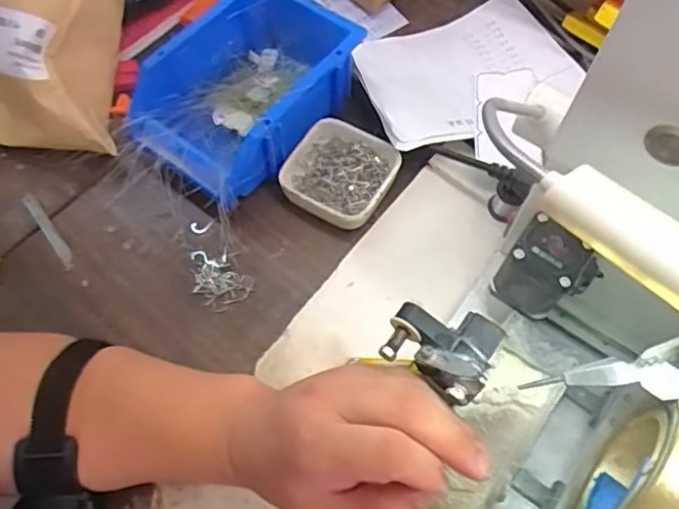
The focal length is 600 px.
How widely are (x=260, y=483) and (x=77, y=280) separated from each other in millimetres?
240

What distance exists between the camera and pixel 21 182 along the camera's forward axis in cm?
51.9

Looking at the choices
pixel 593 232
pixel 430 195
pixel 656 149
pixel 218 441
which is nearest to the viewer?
pixel 593 232

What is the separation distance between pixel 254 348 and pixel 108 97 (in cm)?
27.4

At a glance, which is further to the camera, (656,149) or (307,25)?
(307,25)

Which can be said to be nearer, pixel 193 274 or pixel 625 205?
pixel 625 205

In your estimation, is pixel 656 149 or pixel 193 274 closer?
pixel 656 149

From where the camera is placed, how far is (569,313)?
446 mm

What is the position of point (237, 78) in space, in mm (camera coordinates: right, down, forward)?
(-94, -162, 548)

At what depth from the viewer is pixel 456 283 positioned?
47.4 cm

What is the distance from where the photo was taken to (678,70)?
22.2 centimetres

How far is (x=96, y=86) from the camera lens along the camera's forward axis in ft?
1.76

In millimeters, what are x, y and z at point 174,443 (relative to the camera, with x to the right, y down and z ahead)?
(-97, 111, 358)

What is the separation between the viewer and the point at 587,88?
25.3 cm

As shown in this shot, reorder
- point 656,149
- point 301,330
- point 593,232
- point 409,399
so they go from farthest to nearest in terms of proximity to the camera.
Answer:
point 301,330
point 409,399
point 656,149
point 593,232

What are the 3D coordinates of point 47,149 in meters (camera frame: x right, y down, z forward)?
(-0.249, -0.089, 0.510)

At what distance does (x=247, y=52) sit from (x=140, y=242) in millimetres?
199

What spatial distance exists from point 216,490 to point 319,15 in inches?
15.08

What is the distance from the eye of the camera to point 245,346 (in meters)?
0.45

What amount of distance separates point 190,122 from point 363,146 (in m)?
0.15

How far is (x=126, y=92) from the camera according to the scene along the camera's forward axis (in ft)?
1.77

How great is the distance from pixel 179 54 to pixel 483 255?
0.980 ft

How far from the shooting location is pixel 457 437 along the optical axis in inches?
11.44
